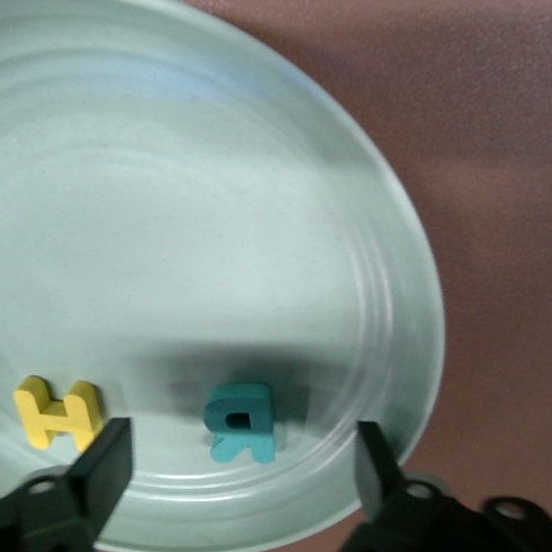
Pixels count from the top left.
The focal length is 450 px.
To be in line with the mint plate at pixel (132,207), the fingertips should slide 0.033 metres left.
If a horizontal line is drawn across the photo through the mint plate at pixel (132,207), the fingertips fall below it.
